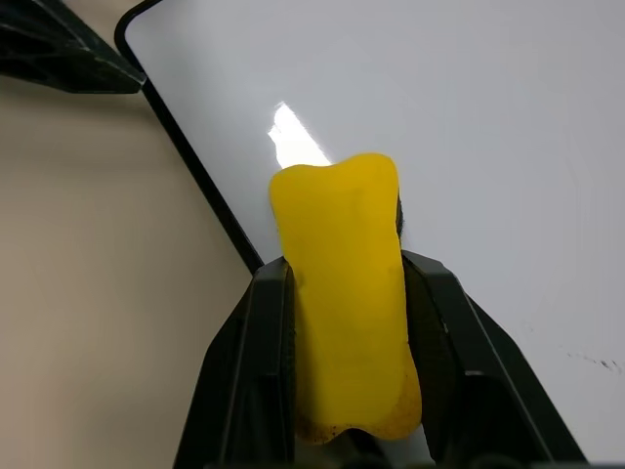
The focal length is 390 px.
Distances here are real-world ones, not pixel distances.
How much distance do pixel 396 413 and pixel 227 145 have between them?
8.8cm

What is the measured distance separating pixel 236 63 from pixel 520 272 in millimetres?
108

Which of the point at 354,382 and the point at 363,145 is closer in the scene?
the point at 354,382

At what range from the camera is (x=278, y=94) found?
124 mm

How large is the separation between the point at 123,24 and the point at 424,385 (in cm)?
15.0

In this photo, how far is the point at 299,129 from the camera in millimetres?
120

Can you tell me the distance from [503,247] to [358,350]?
52 mm

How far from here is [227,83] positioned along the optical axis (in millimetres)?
126

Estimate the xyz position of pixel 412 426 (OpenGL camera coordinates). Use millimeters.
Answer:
(22, -40, -80)

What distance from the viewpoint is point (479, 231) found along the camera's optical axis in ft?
0.350

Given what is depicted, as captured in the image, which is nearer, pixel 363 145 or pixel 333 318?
pixel 333 318

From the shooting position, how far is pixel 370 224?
92mm

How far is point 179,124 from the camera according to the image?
0.403ft

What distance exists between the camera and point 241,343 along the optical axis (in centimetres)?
6.7

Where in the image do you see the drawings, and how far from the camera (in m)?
[590,360], 0.095 m

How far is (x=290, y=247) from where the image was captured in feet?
0.307

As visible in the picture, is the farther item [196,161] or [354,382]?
[196,161]

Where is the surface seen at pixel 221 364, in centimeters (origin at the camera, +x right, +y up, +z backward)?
(-1.5, -2.2, -6.5)
